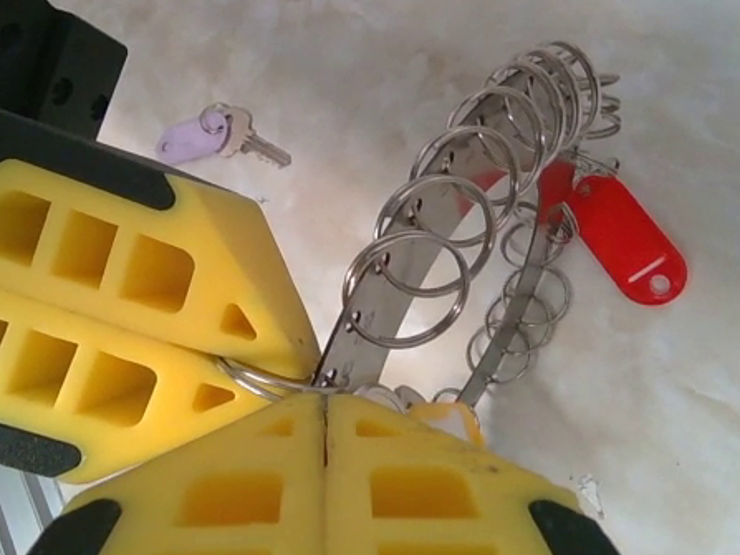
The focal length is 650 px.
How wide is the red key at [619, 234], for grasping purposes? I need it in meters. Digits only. 0.021
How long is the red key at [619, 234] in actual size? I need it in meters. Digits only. 0.047
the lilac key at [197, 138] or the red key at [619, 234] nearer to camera red key
